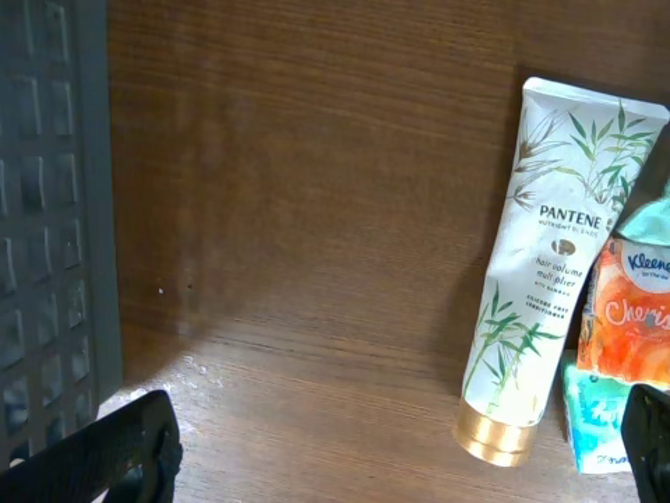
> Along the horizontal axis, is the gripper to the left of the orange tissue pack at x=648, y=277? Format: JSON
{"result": true}
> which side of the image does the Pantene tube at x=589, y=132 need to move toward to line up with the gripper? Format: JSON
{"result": "left"}
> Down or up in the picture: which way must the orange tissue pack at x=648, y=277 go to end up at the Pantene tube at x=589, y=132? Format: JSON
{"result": "up"}
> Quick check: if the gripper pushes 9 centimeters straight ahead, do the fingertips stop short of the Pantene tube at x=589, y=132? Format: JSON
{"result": true}
